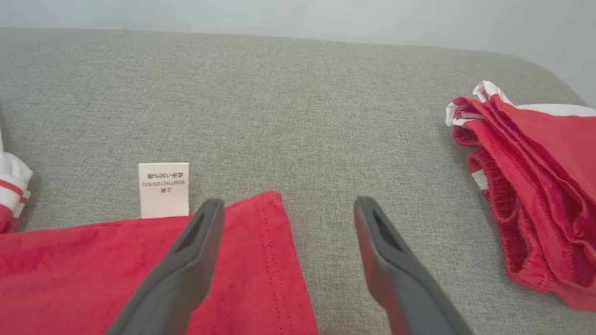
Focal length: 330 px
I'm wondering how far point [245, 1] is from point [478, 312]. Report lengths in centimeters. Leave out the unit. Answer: 51.1
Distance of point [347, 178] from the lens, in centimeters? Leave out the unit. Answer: 22.6
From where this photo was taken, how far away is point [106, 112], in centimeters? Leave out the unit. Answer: 26.0
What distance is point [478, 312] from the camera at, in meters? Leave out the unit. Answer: 0.170
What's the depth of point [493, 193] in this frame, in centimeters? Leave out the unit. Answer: 20.8
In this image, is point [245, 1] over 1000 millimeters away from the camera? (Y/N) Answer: N.
